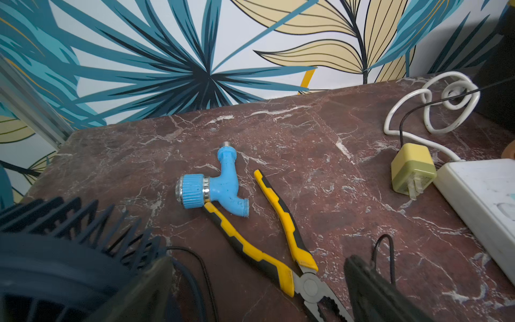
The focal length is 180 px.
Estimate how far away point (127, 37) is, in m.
0.29
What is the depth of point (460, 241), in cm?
18.4
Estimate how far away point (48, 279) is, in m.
0.07
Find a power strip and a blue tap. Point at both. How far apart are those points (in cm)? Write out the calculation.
Power strip: pixel (465, 177), depth ~ 19.6 cm
Blue tap: pixel (199, 189), depth ~ 20.3 cm
Gap across the image ~ 29.2 cm
Depth gap = 20.3 - 19.6 = 0.7 cm
Total distance = sqrt(gap across the image**2 + depth gap**2) = sqrt(29.2**2 + 0.7**2) = 29.2 cm
